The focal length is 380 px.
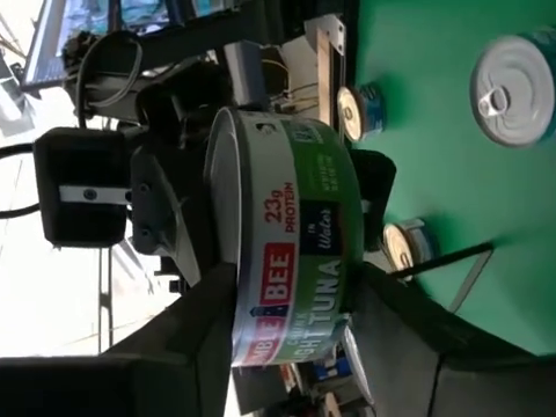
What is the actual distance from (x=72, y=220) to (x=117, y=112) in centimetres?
25.1

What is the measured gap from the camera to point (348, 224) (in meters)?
0.098

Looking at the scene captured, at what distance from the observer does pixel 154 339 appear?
61 mm

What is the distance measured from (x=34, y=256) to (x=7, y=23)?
6.645 ft

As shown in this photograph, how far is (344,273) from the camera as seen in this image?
0.098 metres

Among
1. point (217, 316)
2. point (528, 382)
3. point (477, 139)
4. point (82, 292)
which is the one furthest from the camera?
point (82, 292)

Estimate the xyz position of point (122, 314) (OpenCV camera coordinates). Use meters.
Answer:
(-1.549, 1.051, 3.624)

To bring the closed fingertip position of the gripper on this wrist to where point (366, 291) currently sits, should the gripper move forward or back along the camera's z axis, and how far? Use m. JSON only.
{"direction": "back", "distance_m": 0.021}

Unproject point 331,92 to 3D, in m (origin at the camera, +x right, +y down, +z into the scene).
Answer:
(0.101, -0.220, 0.716)

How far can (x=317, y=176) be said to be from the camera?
0.100 metres

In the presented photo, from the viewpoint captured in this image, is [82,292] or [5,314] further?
[82,292]

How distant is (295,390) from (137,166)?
3298mm

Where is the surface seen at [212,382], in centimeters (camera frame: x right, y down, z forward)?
(-1.2, 3.2, 6.7)

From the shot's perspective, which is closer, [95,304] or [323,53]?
[323,53]

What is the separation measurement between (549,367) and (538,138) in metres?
0.292

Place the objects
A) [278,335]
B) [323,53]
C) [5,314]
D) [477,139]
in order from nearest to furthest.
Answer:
[278,335], [477,139], [323,53], [5,314]

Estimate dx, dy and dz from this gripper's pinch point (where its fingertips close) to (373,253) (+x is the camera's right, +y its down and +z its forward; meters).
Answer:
(0.185, 0.069, 0.650)

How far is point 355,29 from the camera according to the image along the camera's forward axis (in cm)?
56.6

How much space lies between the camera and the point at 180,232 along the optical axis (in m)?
0.152

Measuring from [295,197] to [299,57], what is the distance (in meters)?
3.874

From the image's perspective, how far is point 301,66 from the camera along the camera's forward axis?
367.9cm

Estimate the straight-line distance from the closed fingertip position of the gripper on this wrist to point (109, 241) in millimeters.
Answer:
130

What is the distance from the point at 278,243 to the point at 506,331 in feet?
1.473

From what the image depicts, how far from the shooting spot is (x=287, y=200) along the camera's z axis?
0.095 meters

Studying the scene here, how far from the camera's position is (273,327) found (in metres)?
0.099

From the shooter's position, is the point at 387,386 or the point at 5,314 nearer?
the point at 387,386

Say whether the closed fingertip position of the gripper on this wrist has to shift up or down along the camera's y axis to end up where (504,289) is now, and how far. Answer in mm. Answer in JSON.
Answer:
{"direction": "down", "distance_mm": 67}
